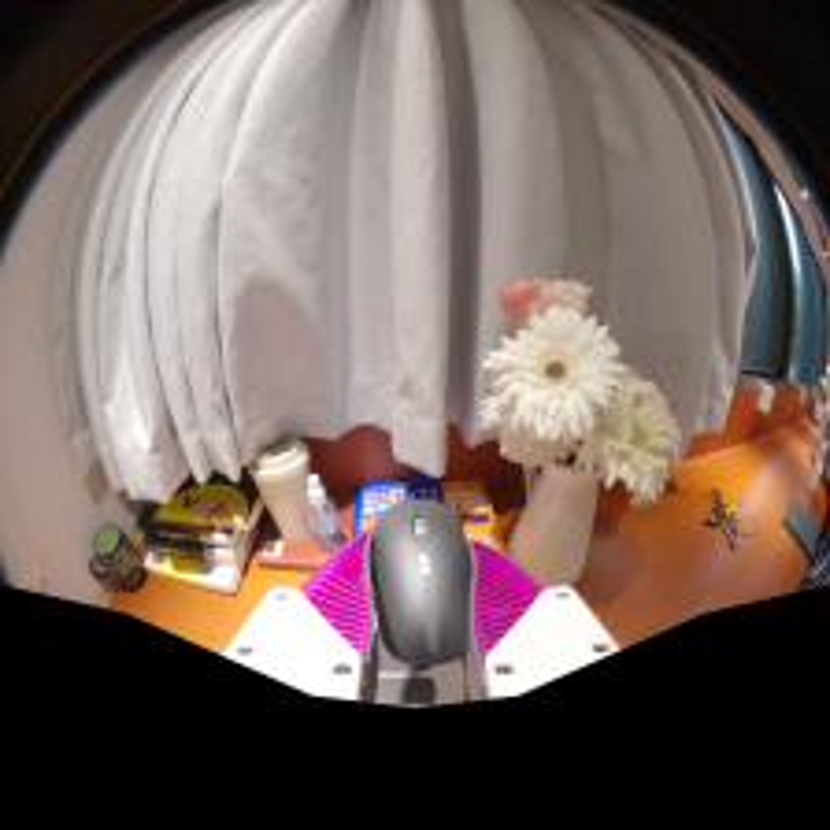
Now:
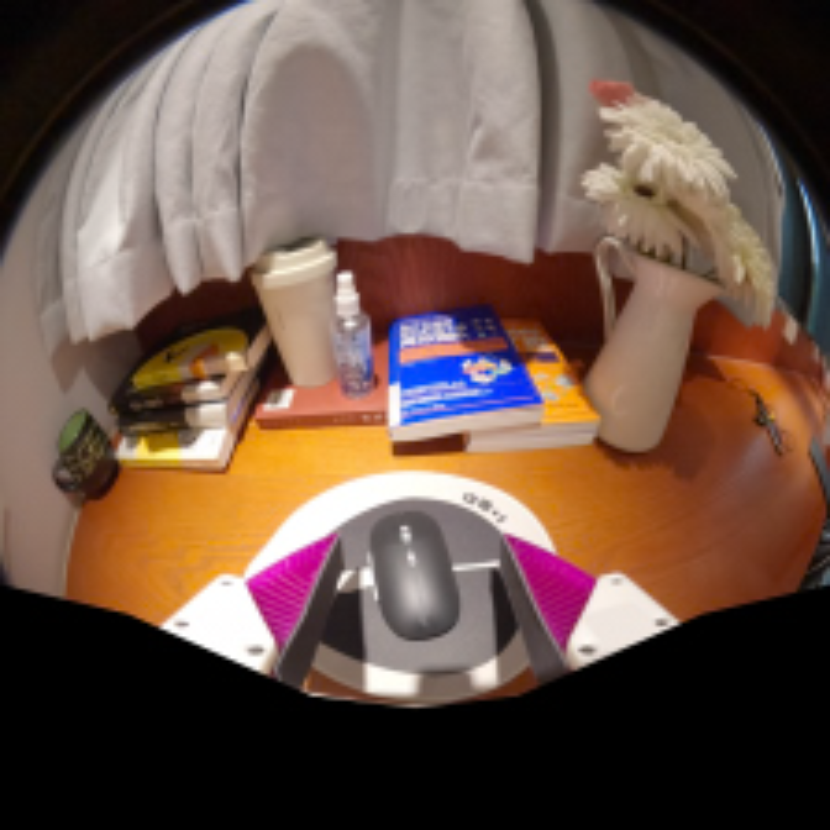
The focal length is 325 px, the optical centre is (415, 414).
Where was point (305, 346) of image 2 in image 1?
[290, 516]
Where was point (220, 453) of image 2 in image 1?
[231, 583]
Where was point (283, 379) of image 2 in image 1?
[275, 534]
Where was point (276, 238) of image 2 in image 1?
[262, 442]
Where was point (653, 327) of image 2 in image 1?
[551, 506]
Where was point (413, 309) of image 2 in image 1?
[375, 476]
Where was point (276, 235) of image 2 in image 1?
[262, 440]
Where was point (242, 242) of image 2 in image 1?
[238, 453]
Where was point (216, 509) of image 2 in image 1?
[230, 621]
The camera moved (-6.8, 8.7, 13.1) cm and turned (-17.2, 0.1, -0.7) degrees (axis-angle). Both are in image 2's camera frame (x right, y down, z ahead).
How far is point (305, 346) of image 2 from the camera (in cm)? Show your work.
In image 1: (290, 516)
Lens distortion: too large to triangulate
Depth by eye ≈ 33.2 cm
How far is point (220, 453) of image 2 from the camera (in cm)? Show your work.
In image 1: (231, 583)
Lens distortion: too large to triangulate
Depth by eye ≈ 30.2 cm
